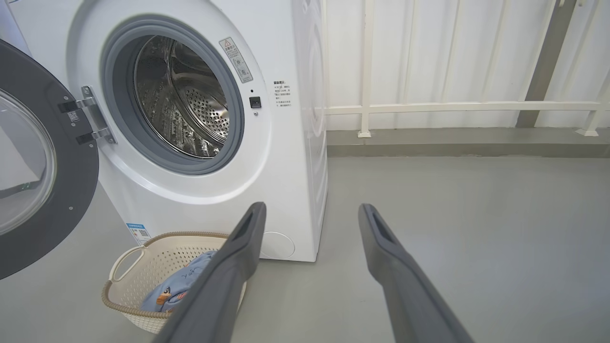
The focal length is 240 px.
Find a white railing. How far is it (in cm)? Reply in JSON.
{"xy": [445, 106], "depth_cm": 115.9}
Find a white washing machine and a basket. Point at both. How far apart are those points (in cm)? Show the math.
White washing machine: pixel (185, 158), depth ≈ 58.9 cm
Basket: pixel (170, 250), depth ≈ 63.9 cm
Offset across the image ≈ 25.6 cm
Depth offset = 63.9 - 58.9 = 5.0 cm
Straight-line distance = √(offset across the image² + depth offset²) = √(25.6² + 5.0²) = 26.1 cm
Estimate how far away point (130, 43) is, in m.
0.454
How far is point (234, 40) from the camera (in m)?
0.413
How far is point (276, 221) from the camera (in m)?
0.583
